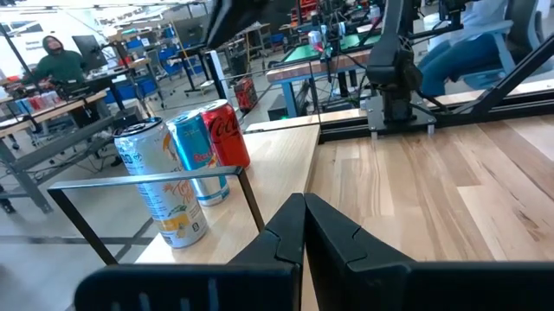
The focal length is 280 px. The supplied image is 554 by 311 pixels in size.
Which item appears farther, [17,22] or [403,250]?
[17,22]

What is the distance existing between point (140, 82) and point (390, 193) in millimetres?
4750

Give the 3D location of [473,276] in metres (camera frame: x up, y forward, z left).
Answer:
(-0.015, 0.035, -0.025)

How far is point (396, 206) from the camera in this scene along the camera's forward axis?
1.274ft

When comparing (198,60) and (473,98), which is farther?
(198,60)

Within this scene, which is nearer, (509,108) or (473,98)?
(509,108)

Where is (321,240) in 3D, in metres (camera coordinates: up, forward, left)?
(-0.023, 0.077, -0.012)

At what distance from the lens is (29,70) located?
3103mm

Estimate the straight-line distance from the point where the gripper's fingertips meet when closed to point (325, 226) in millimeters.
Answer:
33

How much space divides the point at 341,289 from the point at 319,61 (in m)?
1.54

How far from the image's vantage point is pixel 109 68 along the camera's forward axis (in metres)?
3.89

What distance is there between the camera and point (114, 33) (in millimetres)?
4070

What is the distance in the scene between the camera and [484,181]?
388 mm

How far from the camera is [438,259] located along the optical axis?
0.979 ft

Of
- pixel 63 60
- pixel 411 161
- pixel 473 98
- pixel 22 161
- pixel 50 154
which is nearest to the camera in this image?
pixel 411 161

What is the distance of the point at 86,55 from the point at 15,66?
771 millimetres

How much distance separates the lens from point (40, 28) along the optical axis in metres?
3.53

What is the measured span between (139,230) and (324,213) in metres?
2.27

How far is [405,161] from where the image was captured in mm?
479

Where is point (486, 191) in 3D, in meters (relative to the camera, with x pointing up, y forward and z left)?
(-0.044, 0.369, -0.277)

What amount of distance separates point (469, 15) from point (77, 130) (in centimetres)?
395.5

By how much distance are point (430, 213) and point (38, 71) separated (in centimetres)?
403.6

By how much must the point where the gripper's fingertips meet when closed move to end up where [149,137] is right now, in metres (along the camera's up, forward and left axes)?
(0.040, 0.177, 0.143)

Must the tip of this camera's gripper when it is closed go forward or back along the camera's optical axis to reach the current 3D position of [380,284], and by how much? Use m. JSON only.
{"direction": "back", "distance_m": 0.065}

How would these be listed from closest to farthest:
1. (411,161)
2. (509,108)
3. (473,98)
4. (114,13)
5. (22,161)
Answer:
(411,161) → (509,108) → (473,98) → (22,161) → (114,13)

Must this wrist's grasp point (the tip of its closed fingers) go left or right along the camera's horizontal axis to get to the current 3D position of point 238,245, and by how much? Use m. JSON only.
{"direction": "left", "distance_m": 0.058}

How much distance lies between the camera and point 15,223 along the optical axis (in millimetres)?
2628
